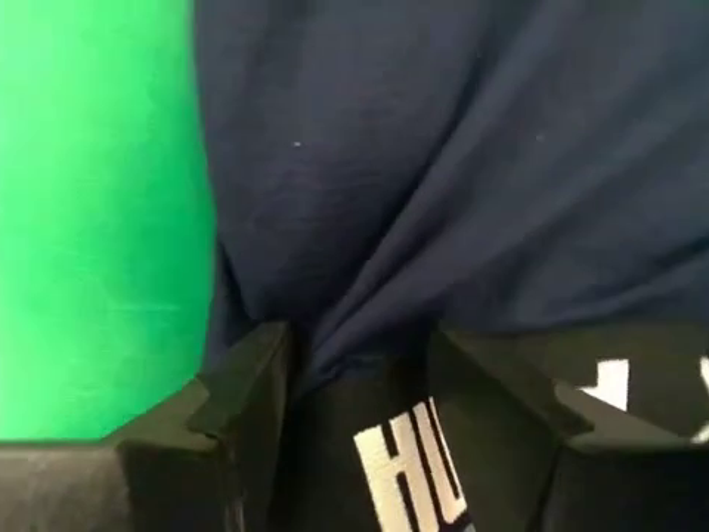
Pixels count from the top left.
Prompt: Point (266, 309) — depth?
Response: 10.3 cm

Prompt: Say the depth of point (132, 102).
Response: 8.1 cm

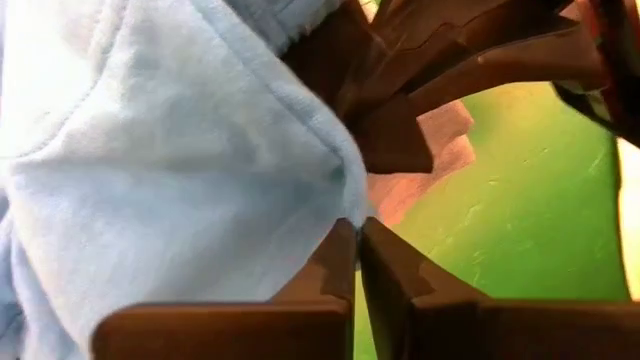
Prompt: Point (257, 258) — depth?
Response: 14.6 cm

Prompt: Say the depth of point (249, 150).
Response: 13.1 cm

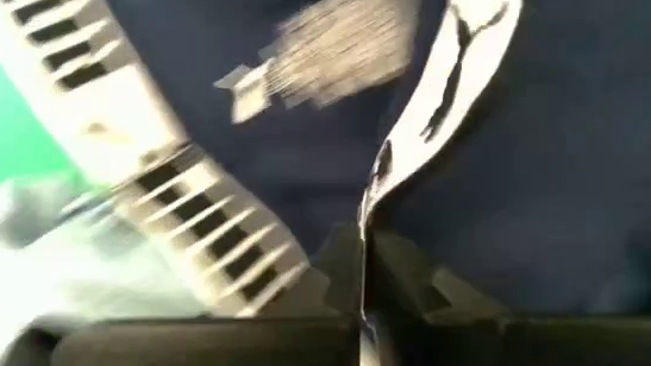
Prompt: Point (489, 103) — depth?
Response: 11.9 cm

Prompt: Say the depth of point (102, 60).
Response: 12.8 cm

